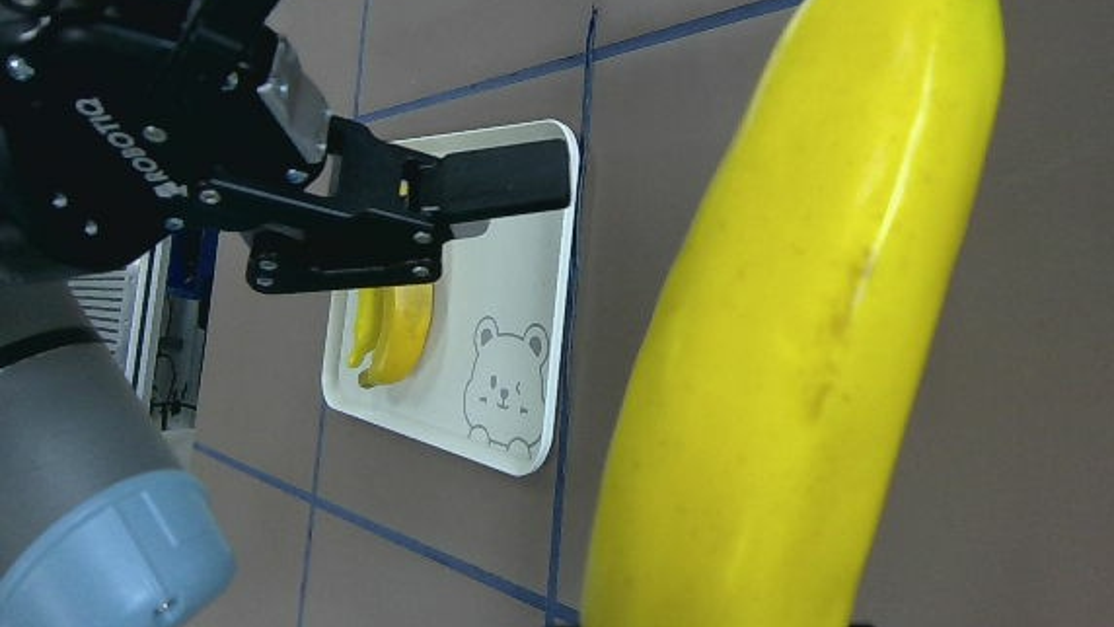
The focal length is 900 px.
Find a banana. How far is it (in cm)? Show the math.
Pixel: (781, 359)
Edge pixels: (673, 265), (930, 340)
Size in pixels = sqrt((930 - 673)**2 + (340 - 265)**2) = 268 px
Actual size ~ 3.7 cm
Depth = focal length * actual size / size in pixels = 900 * 3.7 / 268 = 12.4 cm
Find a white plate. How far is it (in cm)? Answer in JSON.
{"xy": [499, 295], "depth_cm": 72.7}
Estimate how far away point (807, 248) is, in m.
0.118
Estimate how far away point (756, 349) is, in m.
0.116
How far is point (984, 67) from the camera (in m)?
0.127
